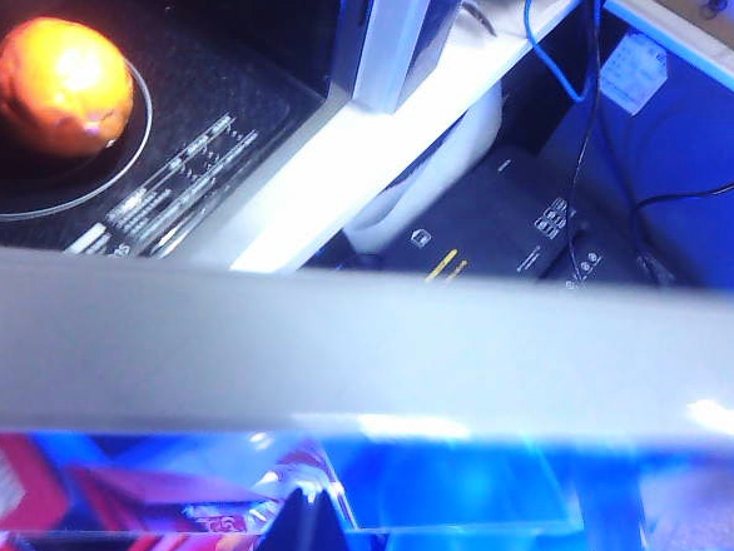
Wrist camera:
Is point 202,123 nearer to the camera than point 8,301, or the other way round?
Of point 8,301 and point 202,123, the camera is closer to point 8,301.
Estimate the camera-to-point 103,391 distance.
In this image, the depth of point 103,391 is roughly 0.096 m.
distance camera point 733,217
Point 733,217 lies at roughly 0.708 m from the camera.
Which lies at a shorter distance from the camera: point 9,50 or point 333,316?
Checking point 9,50 against point 333,316, the one with less depth is point 333,316.
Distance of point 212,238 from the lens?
The range from the camera to point 212,238 is 0.385 m.
